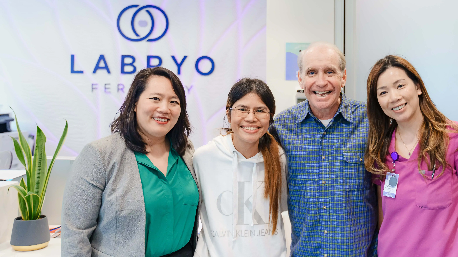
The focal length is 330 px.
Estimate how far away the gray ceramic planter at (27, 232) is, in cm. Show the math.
Endpoints: (11, 233), (49, 233)
True size ≈ 24.5 cm
Size in pixels = 49 − 11 = 38 px
Depth = focal length × true size / size in pixels = 330 × 24.5 / 38 = 212.8 cm
